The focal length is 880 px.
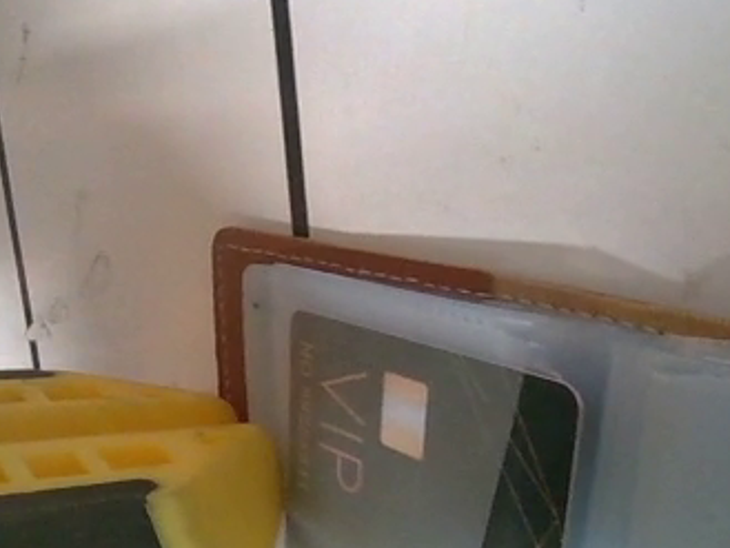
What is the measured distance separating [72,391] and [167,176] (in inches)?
1.74

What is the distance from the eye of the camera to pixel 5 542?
0.326 ft

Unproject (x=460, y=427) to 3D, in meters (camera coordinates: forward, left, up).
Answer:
(0.121, -0.013, -0.021)

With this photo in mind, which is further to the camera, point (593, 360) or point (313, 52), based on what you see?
point (313, 52)

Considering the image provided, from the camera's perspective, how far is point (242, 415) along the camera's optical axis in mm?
156

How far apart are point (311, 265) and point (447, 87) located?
0.122 feet

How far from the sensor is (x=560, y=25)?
110 mm

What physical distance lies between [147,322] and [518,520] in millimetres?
94

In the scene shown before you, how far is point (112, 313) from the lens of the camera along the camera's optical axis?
0.618ft

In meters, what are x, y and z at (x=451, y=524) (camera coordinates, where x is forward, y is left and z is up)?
(0.123, -0.012, -0.036)

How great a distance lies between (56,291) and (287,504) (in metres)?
0.088

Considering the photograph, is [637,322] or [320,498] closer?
[637,322]

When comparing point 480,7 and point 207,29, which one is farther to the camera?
point 207,29

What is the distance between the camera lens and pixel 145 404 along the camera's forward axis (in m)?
0.149

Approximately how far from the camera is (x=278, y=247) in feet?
0.485

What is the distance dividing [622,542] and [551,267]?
3.6 centimetres

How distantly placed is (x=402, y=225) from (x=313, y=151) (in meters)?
0.021

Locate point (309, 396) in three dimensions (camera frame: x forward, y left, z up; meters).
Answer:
(0.142, 0.009, -0.020)

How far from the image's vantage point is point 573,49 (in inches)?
4.31

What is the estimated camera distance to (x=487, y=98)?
11.8 cm

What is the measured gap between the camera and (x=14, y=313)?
220 millimetres

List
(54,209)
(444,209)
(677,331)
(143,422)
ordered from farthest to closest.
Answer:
(54,209) → (143,422) → (444,209) → (677,331)

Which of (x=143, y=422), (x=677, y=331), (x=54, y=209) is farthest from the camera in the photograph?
(x=54, y=209)
